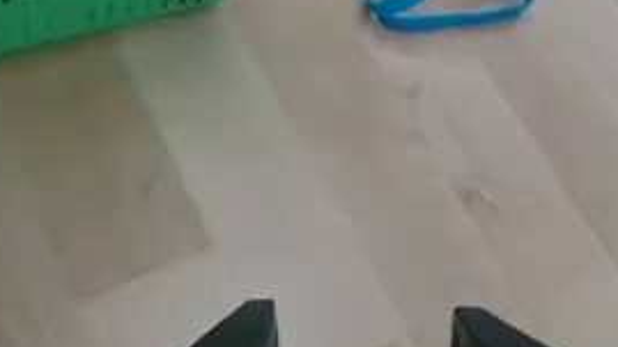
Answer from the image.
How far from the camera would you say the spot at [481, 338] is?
Seen from the camera, the spot at [481, 338] lies at a depth of 9 cm.
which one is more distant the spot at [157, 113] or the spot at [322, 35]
Between the spot at [157, 113] and the spot at [322, 35], the more distant from the lens is the spot at [322, 35].
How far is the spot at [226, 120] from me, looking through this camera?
The range from the camera to the spot at [226, 120] is 26 cm.
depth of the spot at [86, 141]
The estimated depth of the spot at [86, 141] from the camera is 25 cm.
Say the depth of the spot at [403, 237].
Relative to the camera, the spot at [403, 237] sits at a depth of 26 cm.
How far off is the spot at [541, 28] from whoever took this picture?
The distance from the camera to the spot at [541, 28] is 34 cm.
